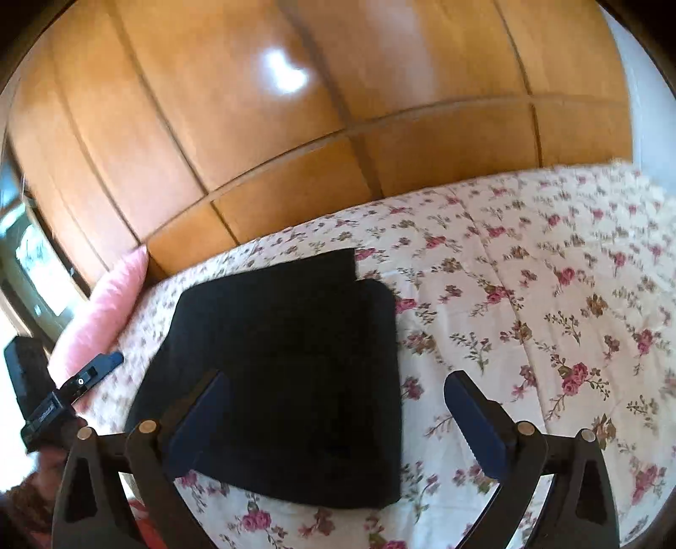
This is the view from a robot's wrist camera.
true distance the spot at pixel (348,128) to the spot at pixel (375,159) (mm): 85
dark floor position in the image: Not in frame
floral bedspread position in the image: (528,296)
farther object (the spot at pixel (319,98) | the spot at pixel (315,507)): spot at pixel (319,98)
